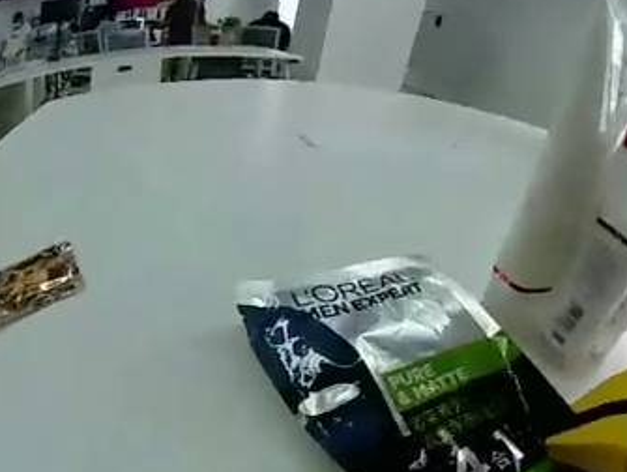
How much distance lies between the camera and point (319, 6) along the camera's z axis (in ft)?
8.16

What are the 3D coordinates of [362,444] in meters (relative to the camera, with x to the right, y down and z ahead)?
(0.015, 0.069, 0.117)

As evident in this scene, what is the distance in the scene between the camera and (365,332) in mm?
158

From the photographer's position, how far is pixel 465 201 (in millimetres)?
365

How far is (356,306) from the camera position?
0.17 meters

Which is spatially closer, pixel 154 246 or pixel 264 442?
pixel 264 442

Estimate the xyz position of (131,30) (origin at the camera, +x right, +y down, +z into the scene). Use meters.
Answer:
(-1.691, -1.961, 3.015)

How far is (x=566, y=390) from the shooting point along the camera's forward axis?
0.523ft

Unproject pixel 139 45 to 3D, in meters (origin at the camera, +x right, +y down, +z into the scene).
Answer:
(-1.563, -1.755, 2.991)

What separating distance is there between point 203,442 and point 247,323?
2.15 inches

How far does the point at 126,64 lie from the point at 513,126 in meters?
1.91

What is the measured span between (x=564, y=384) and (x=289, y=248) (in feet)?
0.58

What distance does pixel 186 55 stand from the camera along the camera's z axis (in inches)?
83.70

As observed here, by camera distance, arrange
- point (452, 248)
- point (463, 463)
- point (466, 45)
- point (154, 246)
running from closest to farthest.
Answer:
point (463, 463), point (154, 246), point (452, 248), point (466, 45)

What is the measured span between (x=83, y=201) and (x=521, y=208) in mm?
304

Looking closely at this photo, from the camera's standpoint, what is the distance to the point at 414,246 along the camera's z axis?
267 mm

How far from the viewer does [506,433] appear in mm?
124

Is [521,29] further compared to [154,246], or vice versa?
[521,29]

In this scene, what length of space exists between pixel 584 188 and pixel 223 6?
5429mm

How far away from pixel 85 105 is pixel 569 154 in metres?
0.76

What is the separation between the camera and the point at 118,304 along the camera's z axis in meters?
0.18

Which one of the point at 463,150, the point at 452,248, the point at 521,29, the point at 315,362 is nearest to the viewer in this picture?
the point at 315,362

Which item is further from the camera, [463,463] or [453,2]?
[453,2]
